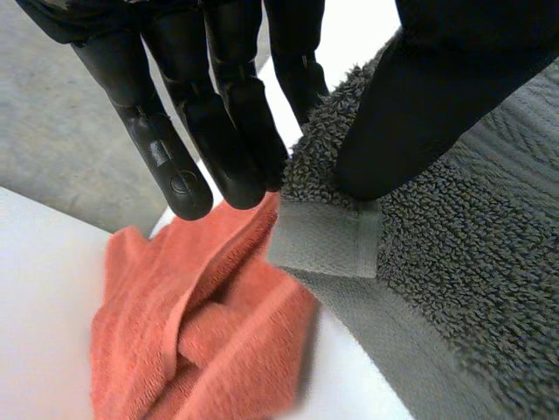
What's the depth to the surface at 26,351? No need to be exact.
0.34 meters

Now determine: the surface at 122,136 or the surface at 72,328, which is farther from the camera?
the surface at 122,136

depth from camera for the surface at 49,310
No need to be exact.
0.39 meters

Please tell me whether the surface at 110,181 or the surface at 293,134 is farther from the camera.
the surface at 110,181

